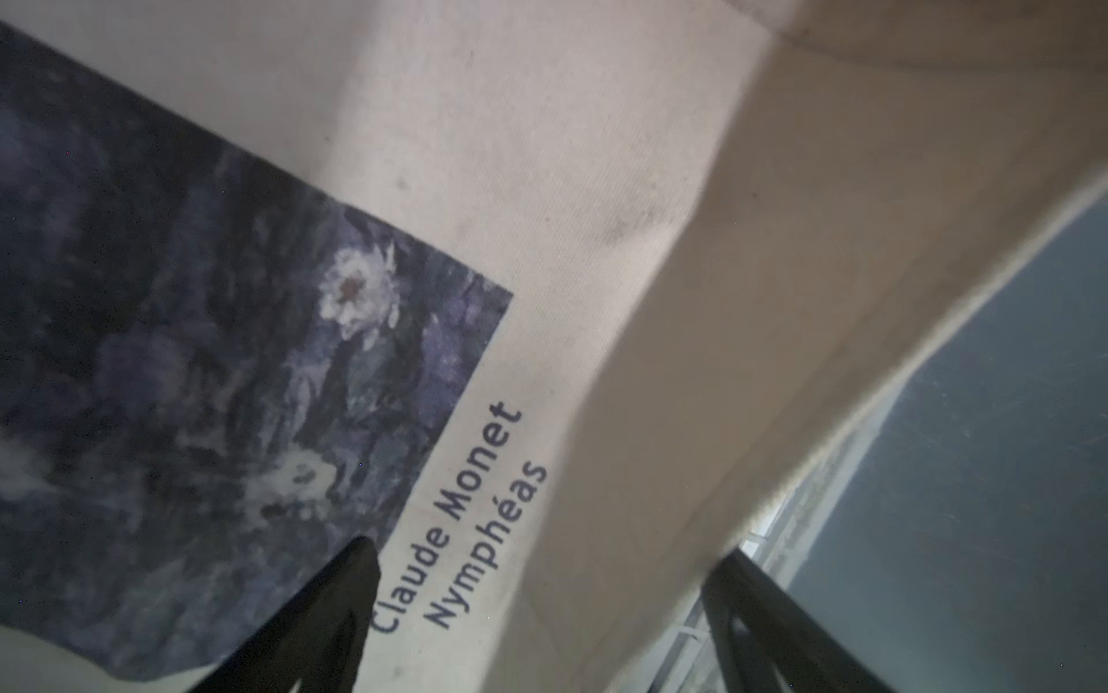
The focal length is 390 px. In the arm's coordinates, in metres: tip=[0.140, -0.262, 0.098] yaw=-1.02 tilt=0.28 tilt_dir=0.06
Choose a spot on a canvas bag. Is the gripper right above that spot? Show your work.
Canvas bag: pixel (599, 180)
Spot straight below the gripper: (524, 452)
Offset right in the picture ≈ 0.021 m
Offset up in the picture ≈ 0.087 m
Picture right, in the arm's axes = (cos(yaw), sin(yaw)) = (cos(-1.02), sin(-1.02)) = (0.523, -0.852)
Picture up, in the arm's axes = (-sin(yaw), cos(yaw)) = (0.852, 0.523)
Move = offset right × picture right + offset up × picture up = 0.021 × (0.523, -0.852) + 0.087 × (0.852, 0.523) = (0.085, 0.028) m
Target = tip + move = (0.140, -0.262) + (0.085, 0.028) = (0.225, -0.234) m
Length of the move = √(0.085² + 0.028²) = 0.089 m
Lined up (within 0.02 m)? 0.089 ≥ 0.02, so no
